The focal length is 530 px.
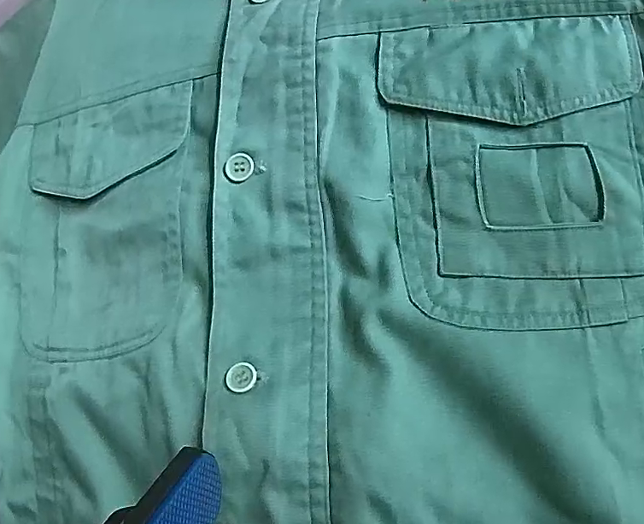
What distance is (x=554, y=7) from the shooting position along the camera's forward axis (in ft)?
0.75

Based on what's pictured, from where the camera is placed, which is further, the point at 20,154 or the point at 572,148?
the point at 20,154

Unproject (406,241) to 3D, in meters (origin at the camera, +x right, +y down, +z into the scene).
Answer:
(0.038, -0.009, 0.237)

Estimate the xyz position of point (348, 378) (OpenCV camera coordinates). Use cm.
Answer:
(1.0, 5.0, 22.3)

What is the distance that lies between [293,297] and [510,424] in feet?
0.37

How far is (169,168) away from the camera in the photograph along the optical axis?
0.28 metres

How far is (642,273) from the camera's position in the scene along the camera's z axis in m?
0.20

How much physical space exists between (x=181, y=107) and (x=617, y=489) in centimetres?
29.5

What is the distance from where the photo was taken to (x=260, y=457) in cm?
21.6

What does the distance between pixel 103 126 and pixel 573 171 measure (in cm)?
27.3

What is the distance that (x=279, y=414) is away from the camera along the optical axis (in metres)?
0.22

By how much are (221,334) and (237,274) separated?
30 millimetres

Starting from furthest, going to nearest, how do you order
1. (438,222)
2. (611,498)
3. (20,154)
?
1. (20,154)
2. (438,222)
3. (611,498)

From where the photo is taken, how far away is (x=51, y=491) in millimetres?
267

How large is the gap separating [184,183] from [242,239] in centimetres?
5.2

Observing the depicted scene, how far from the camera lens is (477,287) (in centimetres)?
22.1

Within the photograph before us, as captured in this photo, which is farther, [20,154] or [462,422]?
[20,154]

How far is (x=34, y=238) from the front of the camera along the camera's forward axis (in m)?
0.31

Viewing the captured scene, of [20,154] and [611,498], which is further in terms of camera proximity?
[20,154]

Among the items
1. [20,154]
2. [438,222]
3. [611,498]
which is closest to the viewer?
[611,498]

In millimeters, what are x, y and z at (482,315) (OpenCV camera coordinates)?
(68, 23, 216)

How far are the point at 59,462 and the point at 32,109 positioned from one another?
0.780 ft

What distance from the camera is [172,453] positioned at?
9.25 inches
